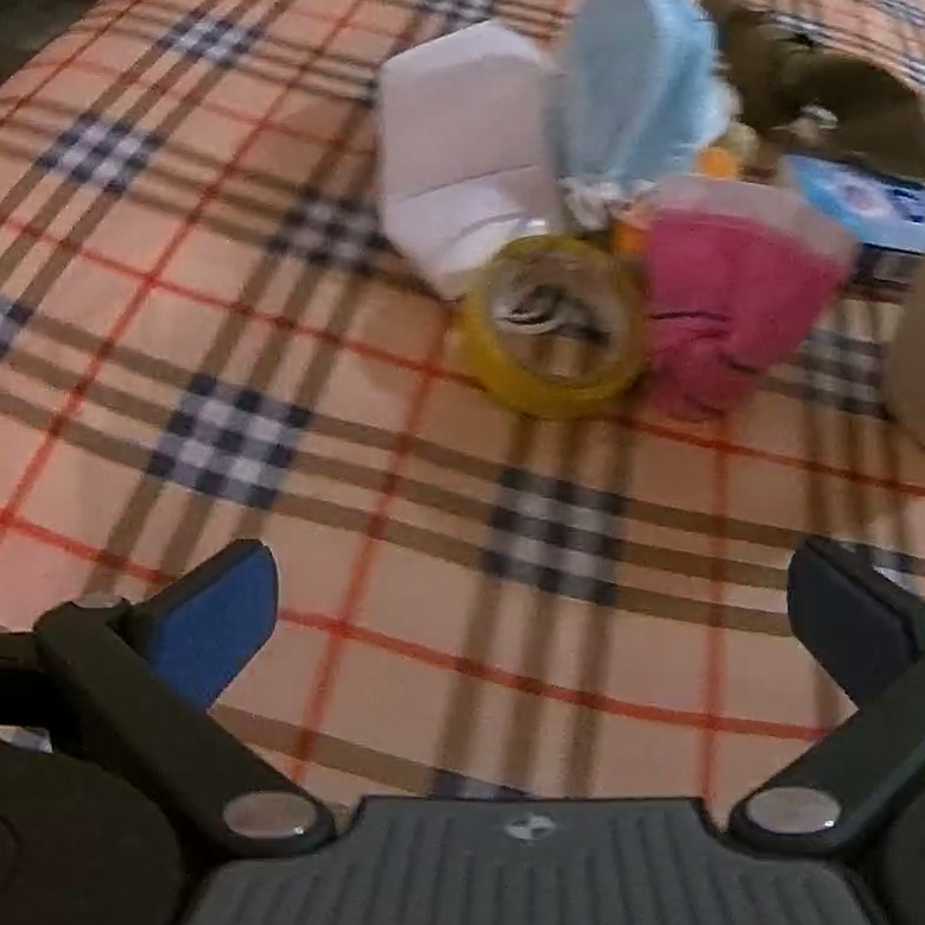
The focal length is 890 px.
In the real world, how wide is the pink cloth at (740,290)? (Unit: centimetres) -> 5.3
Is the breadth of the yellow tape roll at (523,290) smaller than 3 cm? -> no
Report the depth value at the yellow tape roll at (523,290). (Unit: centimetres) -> 30.7
